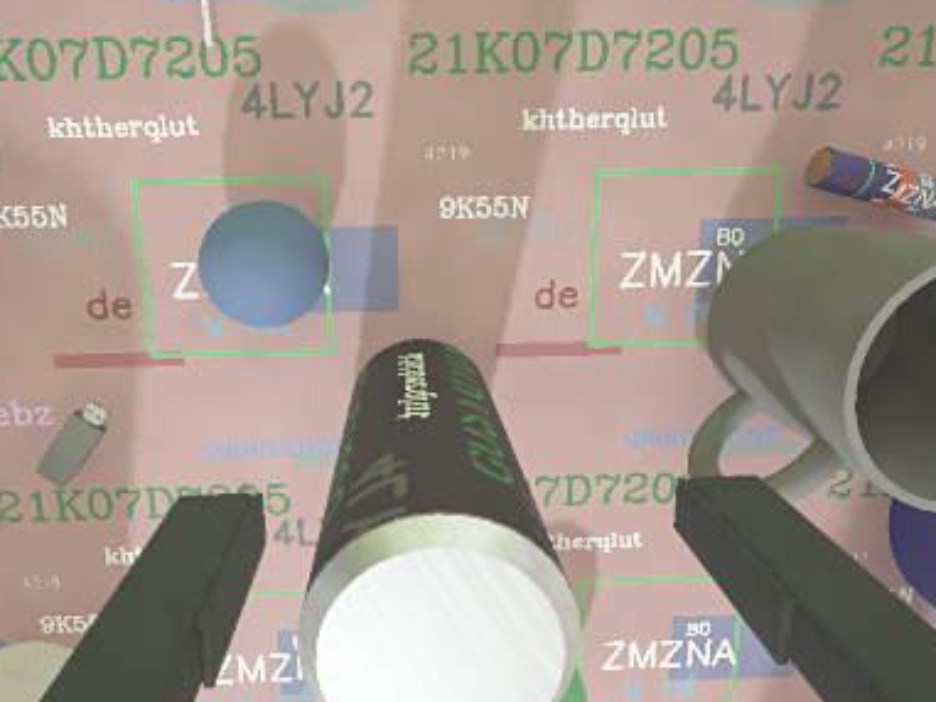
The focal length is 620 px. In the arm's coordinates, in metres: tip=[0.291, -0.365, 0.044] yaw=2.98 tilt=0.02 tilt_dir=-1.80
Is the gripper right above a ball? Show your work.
Ball: at (264, 263)
Spot straight below the gripper: (433, 328)
Gap right in the image ≈ -0.053 m
Gap up in the image ≈ 0.032 m
Image right, in the arm's axes = (cos(yaw), sin(yaw)) = (cos(2.98), sin(2.98)) = (-0.987, 0.161)
Image up, in the arm's axes = (-sin(yaw), cos(yaw)) = (-0.161, -0.987)
Move = gap right · image right + gap up · image up = -0.053 · (-0.987, 0.161) + 0.032 · (-0.161, -0.987) = (0.047, -0.040) m
New position = tip + move = (0.291, -0.365) + (0.047, -0.040) = (0.338, -0.405) m
Length of the move = √(0.047² + (-0.040)²) = 0.062 m
Lined up (within 0.02 m)? 0.062 ≥ 0.02, so no
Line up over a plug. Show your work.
Plug: at (74, 445)
Spot straight below the gripper: (433, 328)
Gap right in the image ≈ -0.138 m
Gap up in the image ≈ -0.040 m
Image right, in the arm's axes = (cos(yaw), sin(yaw)) = (cos(2.98), sin(2.98)) = (-0.987, 0.161)
Image up, in the arm's axes = (-sin(yaw), cos(yaw)) = (-0.161, -0.987)
Move = gap right · image right + gap up · image up = -0.138 · (-0.987, 0.161) + (-0.040) · (-0.161, -0.987) = (0.143, 0.017) m
New position = tip + move = (0.291, -0.365) + (0.143, 0.017) = (0.434, -0.348) m
Length of the move = √(0.143² + 0.017²) = 0.144 m
Lined up before the move (within 0.02 m)? 0.144 ≥ 0.02, so no
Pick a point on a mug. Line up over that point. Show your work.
Mug: at (932, 376)
Spot straight below the gripper: (433, 328)
Gap right in the image ≈ 0.174 m
Gap up in the image ≈ -0.016 m
Image right, in the arm's axes = (cos(yaw), sin(yaw)) = (cos(2.98), sin(2.98)) = (-0.987, 0.161)
Image up, in the arm's axes = (-sin(yaw), cos(yaw)) = (-0.161, -0.987)
Move = gap right · image right + gap up · image up = 0.174 · (-0.987, 0.161) + (-0.016) · (-0.161, -0.987) = (-0.169, 0.044) m
New position = tip + move = (0.291, -0.365) + (-0.169, 0.044) = (0.122, -0.321) m
Length of the move = √((-0.169)² + 0.044²) = 0.175 m
Lined up before the move (within 0.02 m)? 0.175 ≥ 0.02, so no
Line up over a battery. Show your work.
Battery: at (883, 185)
Spot straight below the gripper: (433, 328)
Gap right in the image ≈ 0.157 m
Gap up in the image ≈ 0.050 m
Image right, in the arm's axes = (cos(yaw), sin(yaw)) = (cos(2.98), sin(2.98)) = (-0.987, 0.161)
Image up, in the arm's axes = (-sin(yaw), cos(yaw)) = (-0.161, -0.987)
Move = gap right · image right + gap up · image up = 0.157 · (-0.987, 0.161) + 0.050 · (-0.161, -0.987) = (-0.163, -0.024) m
New position = tip + move = (0.291, -0.365) + (-0.163, -0.024) = (0.128, -0.389) m
Length of the move = √((-0.163)² + (-0.024)²) = 0.165 m
Lined up before the move (within 0.02 m)? 0.165 ≥ 0.02, so no
